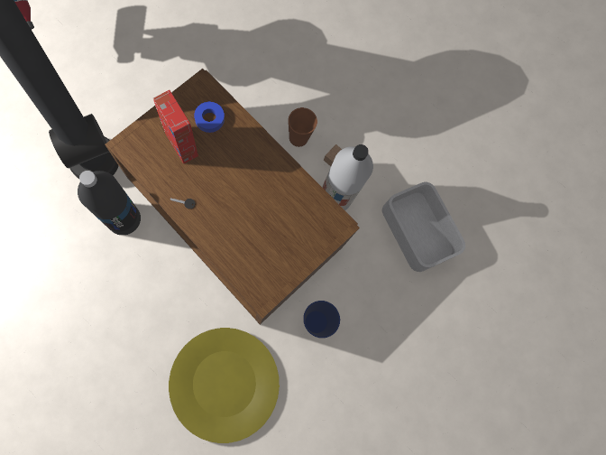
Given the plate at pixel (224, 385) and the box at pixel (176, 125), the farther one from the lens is the plate.
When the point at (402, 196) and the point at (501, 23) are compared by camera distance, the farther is the point at (501, 23).
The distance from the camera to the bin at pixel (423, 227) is 1.36 metres.
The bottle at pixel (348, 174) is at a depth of 1.10 metres.
